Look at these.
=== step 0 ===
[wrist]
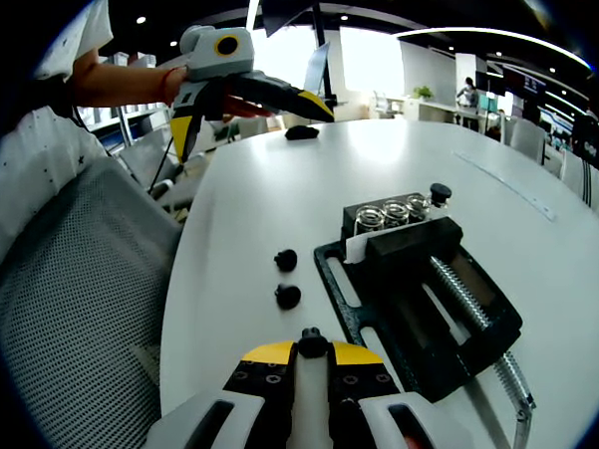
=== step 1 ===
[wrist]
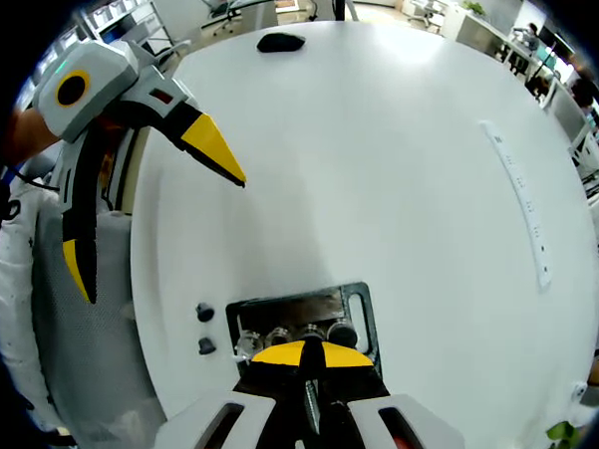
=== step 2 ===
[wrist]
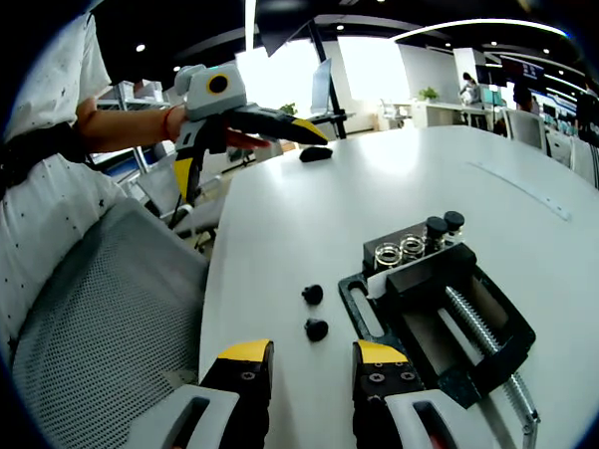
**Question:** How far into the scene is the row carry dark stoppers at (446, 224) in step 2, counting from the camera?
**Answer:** 13.5 centimeters

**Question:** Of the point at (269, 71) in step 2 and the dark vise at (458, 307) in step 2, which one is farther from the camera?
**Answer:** The point at (269, 71) in step 2

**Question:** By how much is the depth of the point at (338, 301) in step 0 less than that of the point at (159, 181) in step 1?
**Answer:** 10.6 centimeters

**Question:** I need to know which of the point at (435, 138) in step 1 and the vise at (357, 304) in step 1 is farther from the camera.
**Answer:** The point at (435, 138) in step 1

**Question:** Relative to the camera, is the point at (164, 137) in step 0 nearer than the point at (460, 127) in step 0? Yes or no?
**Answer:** No

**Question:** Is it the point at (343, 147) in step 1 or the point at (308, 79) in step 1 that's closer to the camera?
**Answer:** The point at (343, 147) in step 1

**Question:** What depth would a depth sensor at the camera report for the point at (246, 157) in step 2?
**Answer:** 340.4 centimeters

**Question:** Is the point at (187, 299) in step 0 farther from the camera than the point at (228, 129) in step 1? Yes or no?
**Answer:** No

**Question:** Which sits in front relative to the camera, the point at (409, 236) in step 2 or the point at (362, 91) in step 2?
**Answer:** The point at (409, 236) in step 2

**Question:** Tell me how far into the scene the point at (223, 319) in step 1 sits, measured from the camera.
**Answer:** 18.8 centimeters

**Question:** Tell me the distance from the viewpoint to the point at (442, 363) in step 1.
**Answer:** 15.0 centimeters

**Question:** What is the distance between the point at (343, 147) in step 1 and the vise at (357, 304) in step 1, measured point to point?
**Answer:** 17.1 centimeters

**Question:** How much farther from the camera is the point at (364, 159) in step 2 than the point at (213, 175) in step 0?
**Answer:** 7.7 centimeters

